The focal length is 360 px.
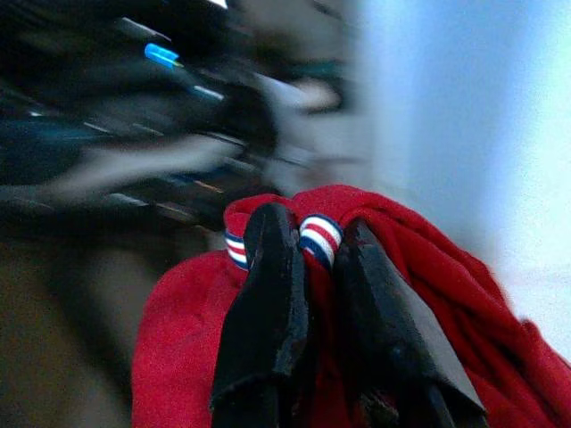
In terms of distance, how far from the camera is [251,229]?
9.1 cm

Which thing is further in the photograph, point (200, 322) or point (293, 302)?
point (200, 322)

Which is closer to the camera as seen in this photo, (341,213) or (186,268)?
(341,213)

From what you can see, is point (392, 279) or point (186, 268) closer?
point (392, 279)

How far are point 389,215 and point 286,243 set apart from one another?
0.120 feet

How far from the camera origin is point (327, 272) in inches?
3.12

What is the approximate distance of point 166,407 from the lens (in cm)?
9.0

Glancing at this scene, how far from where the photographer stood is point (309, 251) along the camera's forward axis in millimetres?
79

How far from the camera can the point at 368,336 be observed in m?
0.061

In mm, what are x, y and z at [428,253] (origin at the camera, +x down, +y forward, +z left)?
(11, 95, -38)

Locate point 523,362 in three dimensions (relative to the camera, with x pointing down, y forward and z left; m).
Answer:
(0.040, 0.095, -0.062)

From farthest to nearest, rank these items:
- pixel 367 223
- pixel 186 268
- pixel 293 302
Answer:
pixel 186 268 → pixel 367 223 → pixel 293 302

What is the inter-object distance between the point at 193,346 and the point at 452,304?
71mm

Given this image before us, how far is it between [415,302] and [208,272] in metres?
0.075

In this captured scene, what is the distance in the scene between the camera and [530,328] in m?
0.098

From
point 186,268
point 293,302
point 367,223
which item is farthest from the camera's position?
point 186,268

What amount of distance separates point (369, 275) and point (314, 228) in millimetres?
19

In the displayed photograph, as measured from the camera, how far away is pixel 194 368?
91 mm

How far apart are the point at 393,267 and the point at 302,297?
2.1cm

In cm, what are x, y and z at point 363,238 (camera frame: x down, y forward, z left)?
(0.6, 8.0, -1.7)

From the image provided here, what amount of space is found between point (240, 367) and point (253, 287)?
1.4cm

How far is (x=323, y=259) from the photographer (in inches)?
3.13

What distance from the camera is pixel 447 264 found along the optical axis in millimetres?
95
